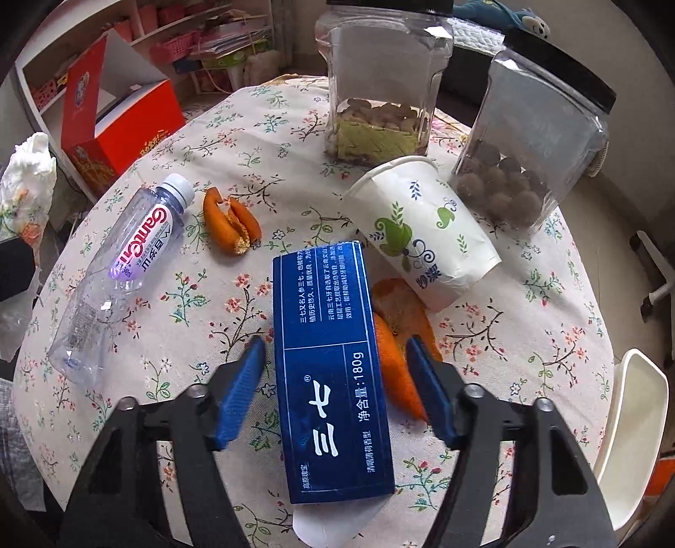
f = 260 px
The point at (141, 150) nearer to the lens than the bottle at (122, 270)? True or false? False.
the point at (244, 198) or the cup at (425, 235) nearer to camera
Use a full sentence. Depth-wise, of the point at (244, 198) and the cup at (425, 235), the nearer is the cup at (425, 235).
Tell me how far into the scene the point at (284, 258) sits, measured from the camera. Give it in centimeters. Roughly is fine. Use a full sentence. Relative to the camera, the point at (284, 258) sits at a depth of 11 cm.
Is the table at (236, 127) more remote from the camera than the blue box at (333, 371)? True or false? True.
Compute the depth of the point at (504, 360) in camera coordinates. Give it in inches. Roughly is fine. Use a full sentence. The point at (504, 360) lies at roughly 6 in from the camera.
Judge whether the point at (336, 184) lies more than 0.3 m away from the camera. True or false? False.
